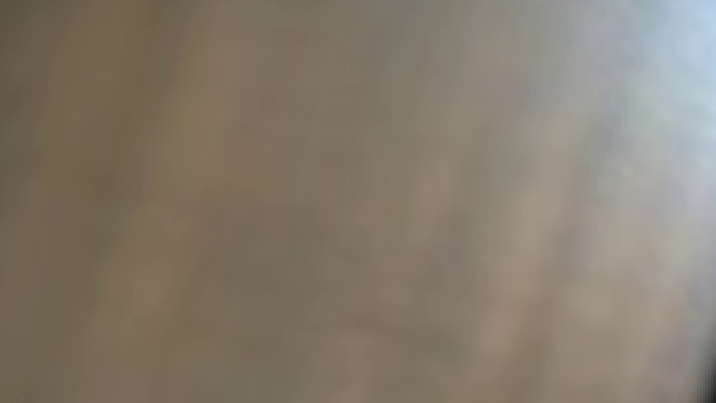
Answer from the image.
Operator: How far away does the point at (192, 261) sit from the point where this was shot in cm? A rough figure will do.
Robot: 37 centimeters
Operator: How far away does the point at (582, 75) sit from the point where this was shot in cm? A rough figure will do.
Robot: 36 centimeters
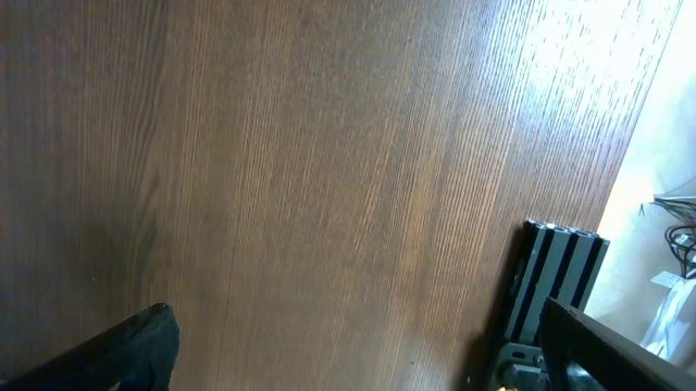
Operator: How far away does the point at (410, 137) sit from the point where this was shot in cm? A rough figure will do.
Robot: 29 centimeters
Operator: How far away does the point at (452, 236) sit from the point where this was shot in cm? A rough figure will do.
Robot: 31 centimeters
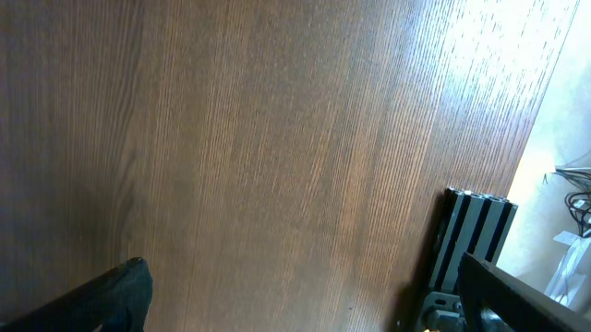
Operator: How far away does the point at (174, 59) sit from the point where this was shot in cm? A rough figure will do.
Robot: 29 centimeters
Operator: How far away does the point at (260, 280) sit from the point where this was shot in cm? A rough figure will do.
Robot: 34 centimeters
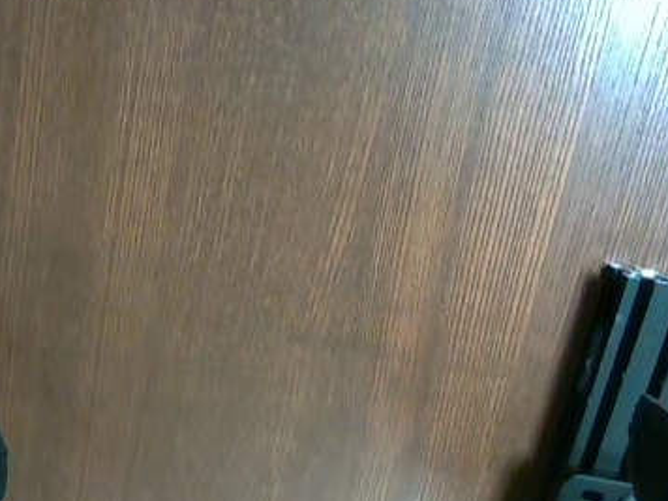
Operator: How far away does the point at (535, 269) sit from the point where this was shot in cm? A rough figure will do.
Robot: 31 centimeters
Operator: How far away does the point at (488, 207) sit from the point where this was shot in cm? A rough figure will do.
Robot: 30 centimeters
